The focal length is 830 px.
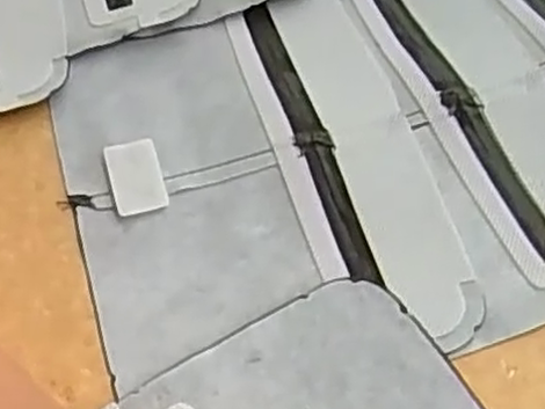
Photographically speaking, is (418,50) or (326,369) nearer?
(326,369)

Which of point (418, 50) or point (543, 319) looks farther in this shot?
point (418, 50)

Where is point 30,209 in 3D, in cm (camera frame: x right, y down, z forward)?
(-8.9, 0.2, 30.3)

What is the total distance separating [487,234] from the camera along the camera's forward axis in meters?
0.30

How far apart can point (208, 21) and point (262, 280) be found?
0.13 m

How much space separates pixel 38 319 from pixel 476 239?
0.16 m

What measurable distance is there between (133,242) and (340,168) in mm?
82

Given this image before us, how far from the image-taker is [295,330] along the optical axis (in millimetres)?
276

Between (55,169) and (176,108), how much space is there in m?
0.05

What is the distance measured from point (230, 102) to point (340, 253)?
80mm

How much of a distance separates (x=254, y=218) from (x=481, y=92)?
10.6 centimetres

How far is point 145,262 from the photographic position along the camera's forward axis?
291 mm

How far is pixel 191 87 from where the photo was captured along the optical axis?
1.092 feet

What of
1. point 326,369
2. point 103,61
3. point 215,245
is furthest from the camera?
point 103,61

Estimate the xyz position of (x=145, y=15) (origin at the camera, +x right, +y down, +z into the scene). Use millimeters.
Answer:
(-53, -78, 343)

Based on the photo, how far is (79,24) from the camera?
34.6cm

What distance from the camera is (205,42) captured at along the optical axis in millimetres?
350

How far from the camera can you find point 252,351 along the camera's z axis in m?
0.27

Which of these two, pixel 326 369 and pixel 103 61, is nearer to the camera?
pixel 326 369

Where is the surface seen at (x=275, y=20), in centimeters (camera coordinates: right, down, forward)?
(0.1, -7.9, 35.7)

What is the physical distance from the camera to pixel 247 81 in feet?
1.10

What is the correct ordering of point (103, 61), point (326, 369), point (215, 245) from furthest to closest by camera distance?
1. point (103, 61)
2. point (215, 245)
3. point (326, 369)

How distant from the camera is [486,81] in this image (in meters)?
0.33
